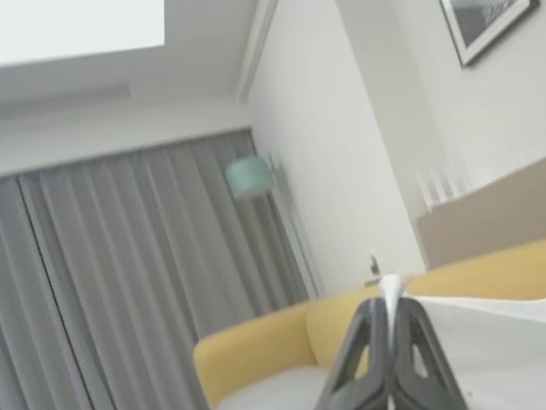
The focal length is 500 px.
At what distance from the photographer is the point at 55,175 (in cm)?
372.0

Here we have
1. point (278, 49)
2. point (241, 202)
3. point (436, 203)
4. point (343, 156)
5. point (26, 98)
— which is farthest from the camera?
point (241, 202)

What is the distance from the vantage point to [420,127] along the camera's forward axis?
2080 mm

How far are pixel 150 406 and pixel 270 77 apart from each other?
7.466 feet

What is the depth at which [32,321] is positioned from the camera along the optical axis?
345.0 centimetres

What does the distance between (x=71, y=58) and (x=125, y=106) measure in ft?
2.156

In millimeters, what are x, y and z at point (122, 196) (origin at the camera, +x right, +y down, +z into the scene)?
(-1000, -39, 3760)

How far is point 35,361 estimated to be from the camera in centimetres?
339.2

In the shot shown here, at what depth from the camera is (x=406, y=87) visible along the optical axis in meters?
2.114

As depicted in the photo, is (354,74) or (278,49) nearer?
(354,74)

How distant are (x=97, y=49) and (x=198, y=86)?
2.945 feet

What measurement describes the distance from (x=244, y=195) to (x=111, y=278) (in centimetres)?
105.9

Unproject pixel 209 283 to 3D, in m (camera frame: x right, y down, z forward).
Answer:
(-0.443, 0.567, 3.713)

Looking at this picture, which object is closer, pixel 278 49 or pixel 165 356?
pixel 278 49

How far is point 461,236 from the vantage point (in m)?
1.686

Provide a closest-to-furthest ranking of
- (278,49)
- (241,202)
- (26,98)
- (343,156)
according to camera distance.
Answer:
(343,156), (278,49), (26,98), (241,202)

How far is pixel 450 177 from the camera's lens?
200.9cm

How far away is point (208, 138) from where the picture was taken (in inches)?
156.87

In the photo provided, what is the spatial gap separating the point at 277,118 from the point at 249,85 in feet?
1.770

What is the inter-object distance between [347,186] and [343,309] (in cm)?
66.8

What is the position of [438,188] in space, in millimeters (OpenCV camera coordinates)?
(659, -74, 1957)

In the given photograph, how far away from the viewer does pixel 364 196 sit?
2355 mm

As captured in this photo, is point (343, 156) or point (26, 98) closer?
point (343, 156)
